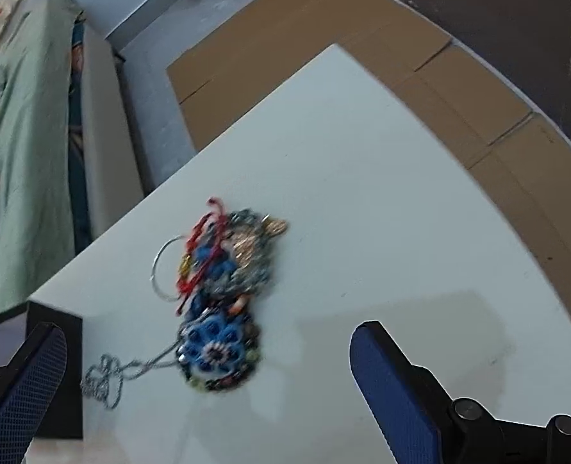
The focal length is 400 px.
Is the camera more than 0.4 meters away from pixel column 346, row 205?
nope
So how far is pixel column 132, row 132 from pixel column 102, row 95 (m)?
0.227 meters
Estimate the distance that separates pixel column 116, row 390 and pixel column 45, row 28. In m, please.
1.146 meters
closer to camera: pixel column 116, row 390 or pixel column 45, row 28?
pixel column 116, row 390
Please tell me whether pixel column 102, row 95 or pixel column 245, row 288 is farther from the camera.
pixel column 102, row 95
